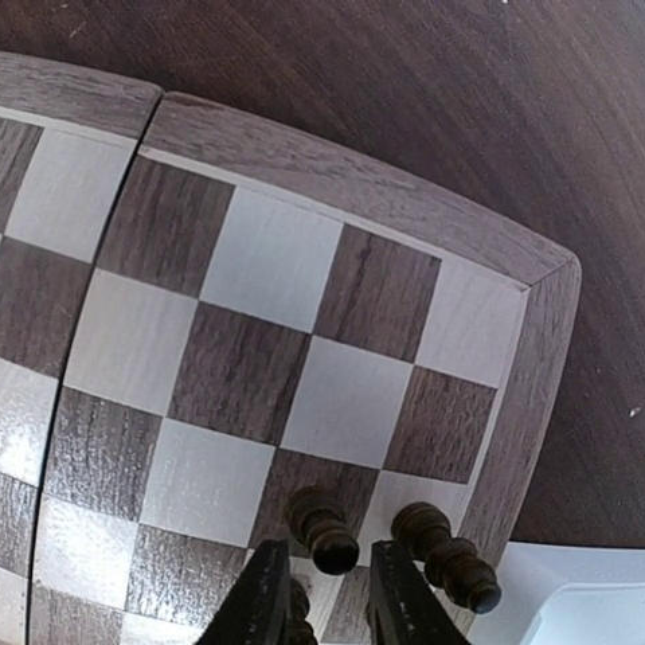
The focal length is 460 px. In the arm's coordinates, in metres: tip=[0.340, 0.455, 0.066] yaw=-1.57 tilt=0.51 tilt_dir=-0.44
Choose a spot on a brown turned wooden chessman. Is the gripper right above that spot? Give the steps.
Brown turned wooden chessman: pixel (454, 570)
Spot straight below the gripper: (329, 563)
Offset right in the image ≈ 0.028 m
Offset up in the image ≈ -0.004 m
Image right, in the arm's axes = (cos(yaw), sin(yaw)) = (cos(-1.57), sin(-1.57)) = (0.001, -1.000)
Image up, in the arm's axes = (-sin(yaw), cos(yaw)) = (1.000, 0.001)
Move = offset right × image right + offset up × image up = 0.028 × (0.001, -1.000) + (-0.004) × (1.000, 0.001) = (-0.004, -0.028) m
Target = tip + move = (0.340, 0.455) + (-0.004, -0.028) = (0.336, 0.427) m
Distance to move = √((-0.004)² + (-0.028)²) = 0.028 m
Lined up (within 0.02 m)? 0.028 ≥ 0.02, so no
